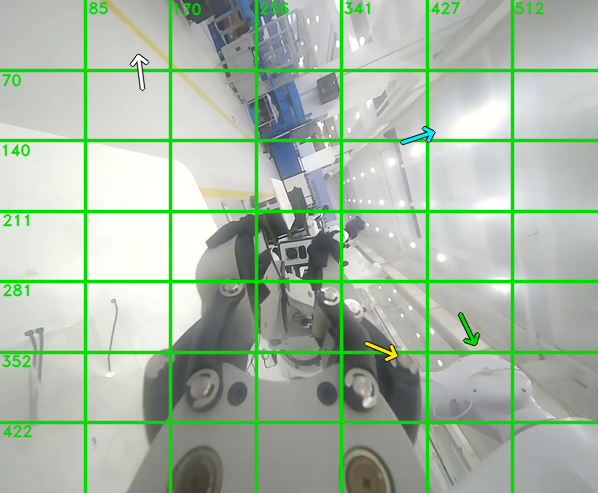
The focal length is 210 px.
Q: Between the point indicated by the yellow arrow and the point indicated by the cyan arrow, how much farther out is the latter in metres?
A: 4.56
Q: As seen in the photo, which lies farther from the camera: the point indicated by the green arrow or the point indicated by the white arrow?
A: point indicated by the green arrow
